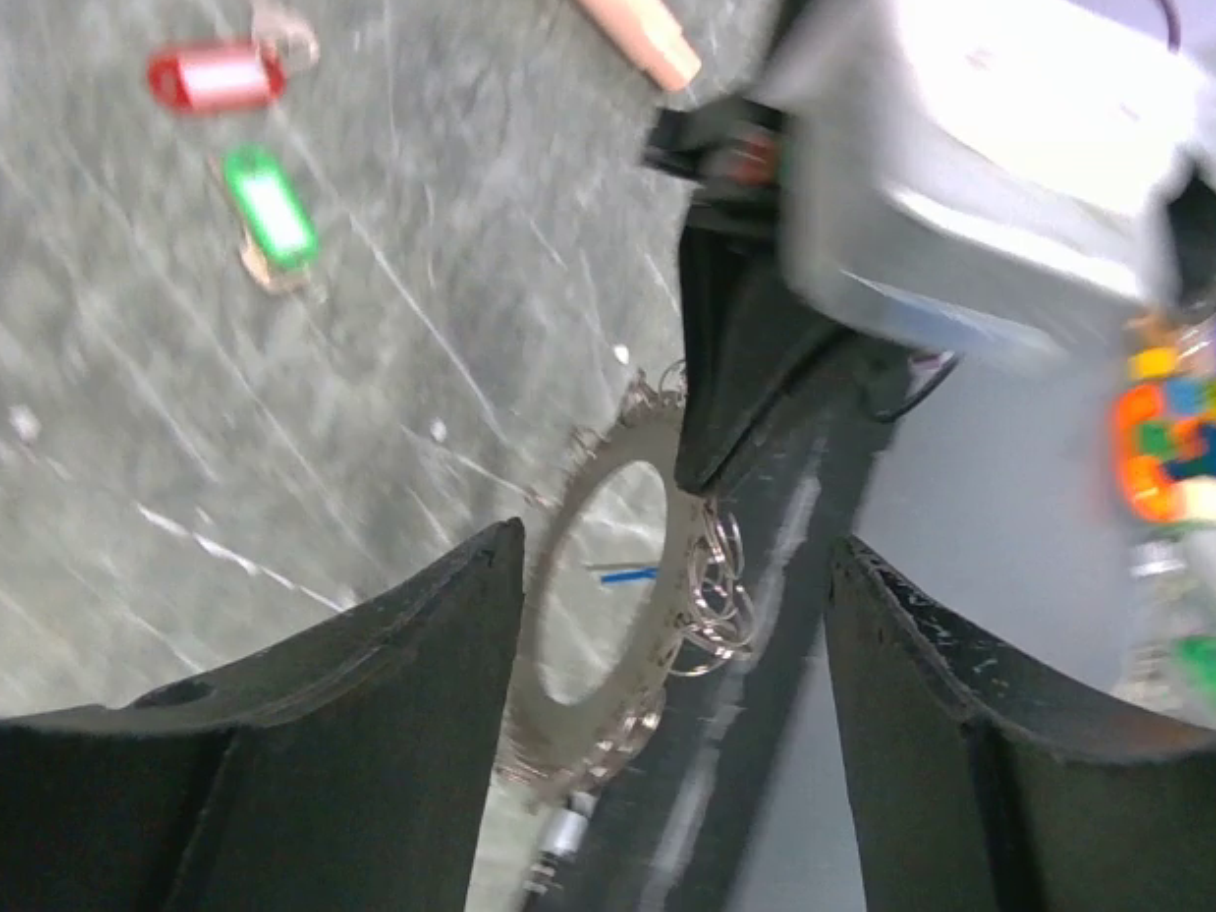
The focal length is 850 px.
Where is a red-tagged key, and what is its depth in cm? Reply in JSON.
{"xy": [211, 77], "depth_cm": 32.4}
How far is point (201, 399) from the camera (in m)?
0.314
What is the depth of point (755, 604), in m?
0.470
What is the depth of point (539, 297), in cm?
40.9
